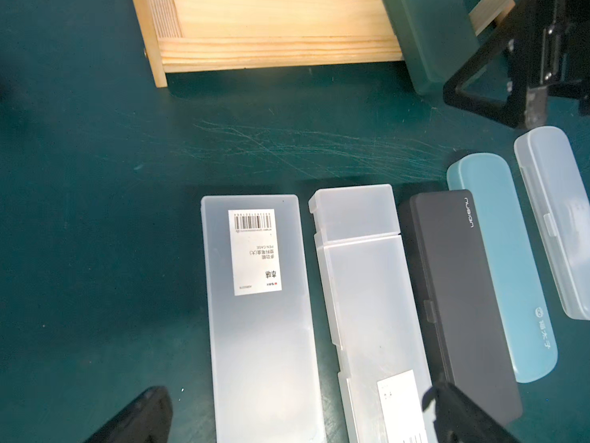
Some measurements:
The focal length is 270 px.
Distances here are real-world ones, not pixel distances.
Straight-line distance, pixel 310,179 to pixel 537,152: 10.9 inches.
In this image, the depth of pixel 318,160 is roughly 9.4 inches.
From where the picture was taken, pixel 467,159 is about 10.6 inches away.
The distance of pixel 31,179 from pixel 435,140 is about 13.3 inches.
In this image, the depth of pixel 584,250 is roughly 11.7 inches.
